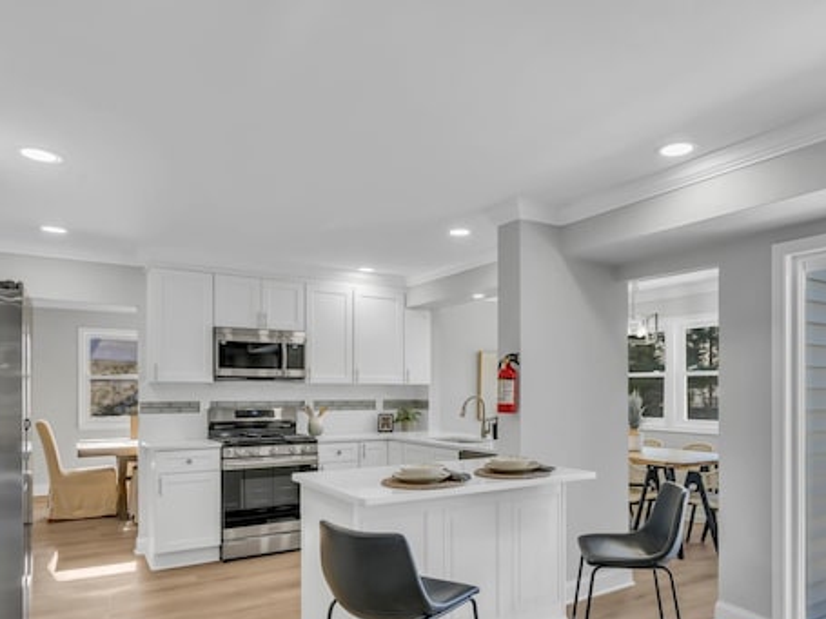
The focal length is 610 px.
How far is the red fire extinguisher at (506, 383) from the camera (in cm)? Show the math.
Opposite edges: (508, 353), (507, 414)
Real size ≈ 36.9 cm
Size in pixels = √((508 - 507)² + (414 - 353)²) = 61 px
Depth = focal length · real size / size in pixels = 610 · 36.9 / 61 = 369.0 cm
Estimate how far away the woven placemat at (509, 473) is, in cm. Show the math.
Opposite edges: (474, 473), (551, 473)
Real size ≈ 37.6 cm
Size in pixels = 551 - 474 = 77 px
Depth = focal length · real size / size in pixels = 610 · 37.6 / 77 = 297.9 cm
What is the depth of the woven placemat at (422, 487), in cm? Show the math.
Opposite edges: (381, 482), (462, 485)
Real size ≈ 35.6 cm
Size in pixels = √((462 - 381)² + (485 - 482)²) = 81 px
Depth = focal length · real size / size in pixels = 610 · 35.6 / 81 = 268.1 cm
